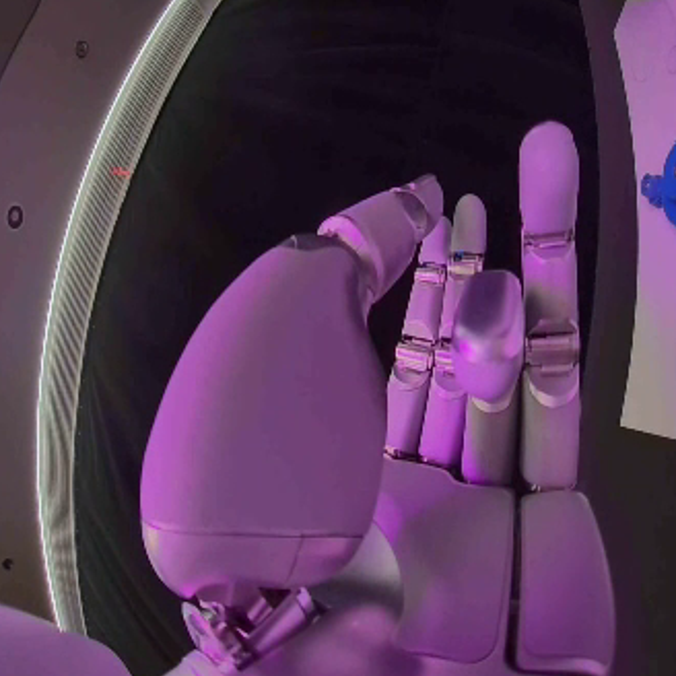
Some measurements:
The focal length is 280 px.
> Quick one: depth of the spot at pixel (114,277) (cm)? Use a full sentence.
The spot at pixel (114,277) lies at roughly 112.7 cm from the camera.
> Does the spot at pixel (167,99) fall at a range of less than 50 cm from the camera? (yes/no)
No
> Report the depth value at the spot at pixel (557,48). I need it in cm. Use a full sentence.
Seen from the camera, the spot at pixel (557,48) lies at a depth of 42.3 cm.
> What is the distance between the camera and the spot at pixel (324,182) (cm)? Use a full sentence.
Looking through the camera, the spot at pixel (324,182) is about 67.2 cm away.
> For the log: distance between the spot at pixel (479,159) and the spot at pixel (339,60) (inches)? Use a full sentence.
The 3D distance between the spot at pixel (479,159) and the spot at pixel (339,60) comes to 20.4 in.
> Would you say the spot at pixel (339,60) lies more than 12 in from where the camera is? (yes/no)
Yes
